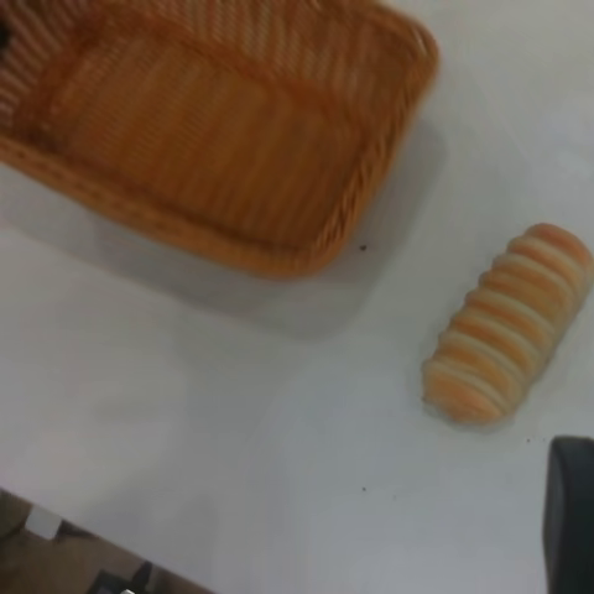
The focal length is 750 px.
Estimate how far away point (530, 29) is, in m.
0.63
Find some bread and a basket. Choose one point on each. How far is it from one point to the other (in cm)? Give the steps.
Bread: at (509, 323), depth ≈ 45.1 cm
Basket: at (370, 187), depth ≈ 45.5 cm
Offset in the image plane ≈ 11.7 cm
Depth offset = 45.5 - 45.1 = 0.4 cm
Total distance = √(offset in the image plane² + depth offset²) = √(11.7² + 0.4²) = 11.7 cm
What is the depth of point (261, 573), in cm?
43.5
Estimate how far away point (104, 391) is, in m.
0.50
